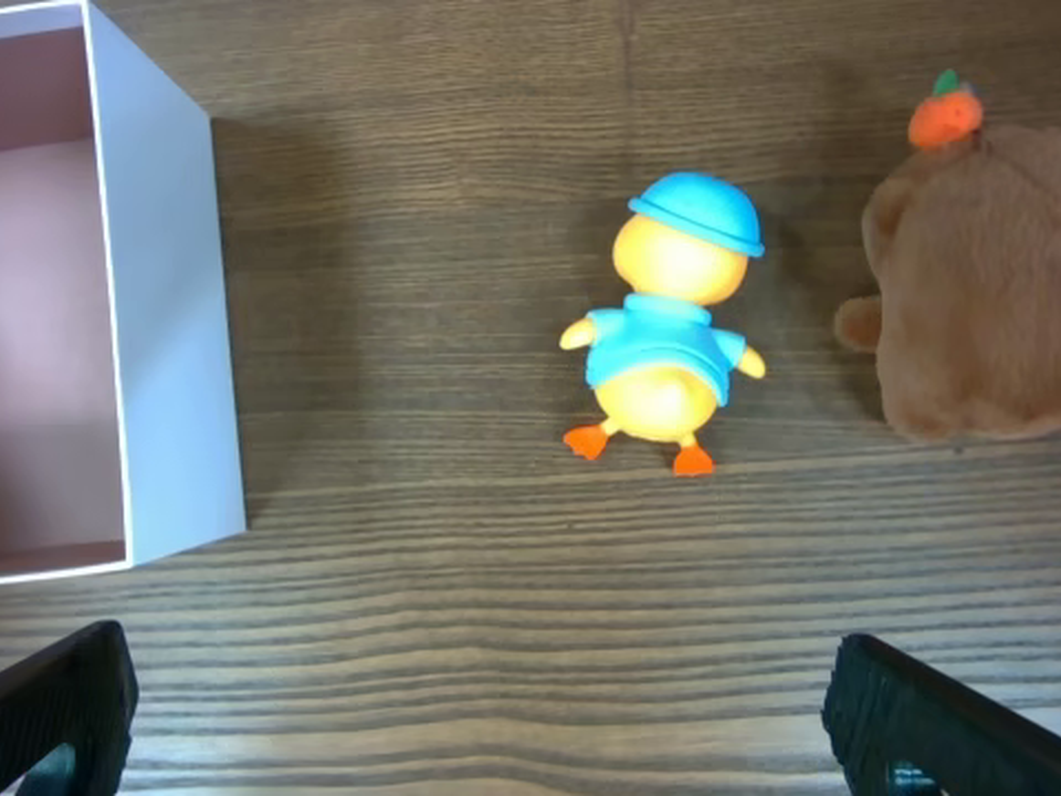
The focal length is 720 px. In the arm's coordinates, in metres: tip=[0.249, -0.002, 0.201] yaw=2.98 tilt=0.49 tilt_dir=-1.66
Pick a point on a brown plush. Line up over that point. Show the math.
Brown plush: pixel (1026, 321)
Going straight down, the gripper lands at: (515, 506)
Gap right in the image ≈ 0.162 m
Gap up in the image ≈ 0.067 m
Image right, in the arm's axes = (cos(yaw), sin(yaw)) = (cos(2.98), sin(2.98)) = (-0.987, 0.161)
Image up, in the arm's axes = (-sin(yaw), cos(yaw)) = (-0.161, -0.987)
Move = gap right × image right + gap up × image up = 0.162 × (-0.987, 0.161) + 0.067 × (-0.161, -0.987) = (-0.171, -0.040) m
Goal = tip + move = (0.249, -0.002) + (-0.171, -0.040) = (0.078, -0.042) m
Distance to move = √((-0.171)² + (-0.040)²) = 0.176 m
Lined up before moving (within 0.02 m)? 0.176 ≥ 0.02, so no
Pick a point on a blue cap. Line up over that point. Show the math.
Blue cap: pixel (688, 200)
Going straight down, the gripper lands at: (515, 506)
Gap right in the image ≈ 0.064 m
Gap up in the image ≈ 0.117 m
Image right, in the arm's axes = (cos(yaw), sin(yaw)) = (cos(2.98), sin(2.98)) = (-0.987, 0.161)
Image up, in the arm's axes = (-sin(yaw), cos(yaw)) = (-0.161, -0.987)
Move = gap right × image right + gap up × image up = 0.064 × (-0.987, 0.161) + 0.117 × (-0.161, -0.987) = (-0.082, -0.105) m
Goal = tip + move = (0.249, -0.002) + (-0.082, -0.105) = (0.167, -0.107) m
Distance to move = √((-0.082)² + (-0.105)²) = 0.133 m
Lined up before moving (within 0.02 m)? 0.133 ≥ 0.02, so no
